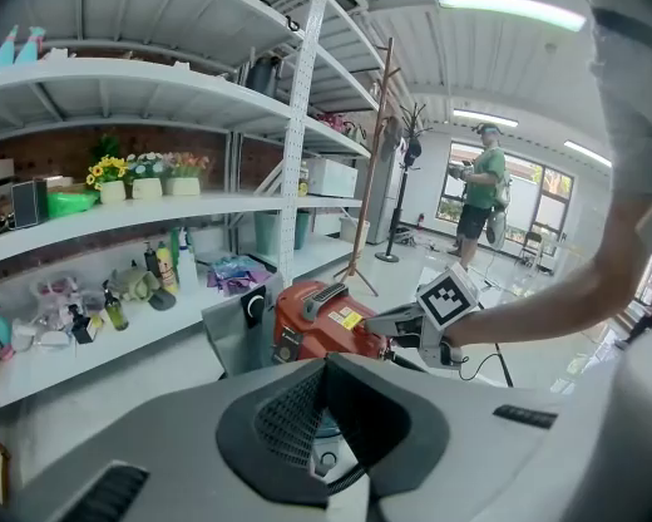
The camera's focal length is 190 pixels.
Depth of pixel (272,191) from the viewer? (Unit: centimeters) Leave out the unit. 101.1
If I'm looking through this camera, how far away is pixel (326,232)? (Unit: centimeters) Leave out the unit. 245.5
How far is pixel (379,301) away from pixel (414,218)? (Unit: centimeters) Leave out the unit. 441.5
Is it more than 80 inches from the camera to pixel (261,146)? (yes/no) No
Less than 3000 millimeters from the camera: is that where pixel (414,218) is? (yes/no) No
